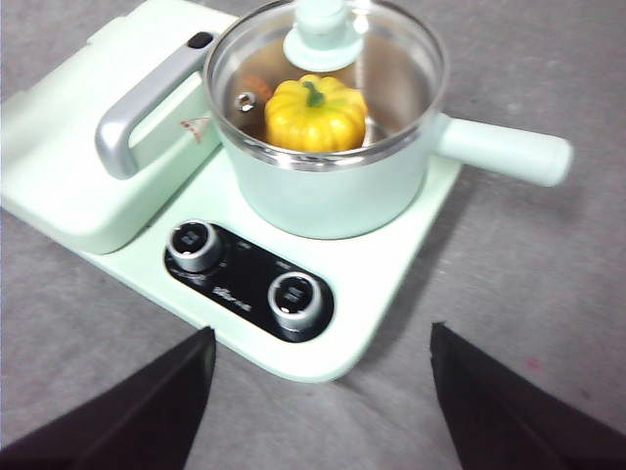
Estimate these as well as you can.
Let me know whether the tabletop at (x=549, y=294) is farther from the camera than 60cm. (yes/no)
Answer:
no
Which is at a greater distance from the camera, the small steamer at (x=333, y=190) or the pumpkin at (x=316, y=112)?
Answer:
the pumpkin
Where along the depth axis is the spot at (x=478, y=424), counting from the camera?
Answer:
9.1cm
Pick the nearer of the spot at (x=251, y=270) and the spot at (x=224, y=164).
Answer:
the spot at (x=251, y=270)
What's the distance to the spot at (x=414, y=246) from the camera position?
Answer:
31.9cm
What is the distance between the camera and the spot at (x=606, y=63)?
Answer:
49.1cm
The spot at (x=515, y=273): more than 15cm from the lens or not? (yes/no)
Answer:
yes
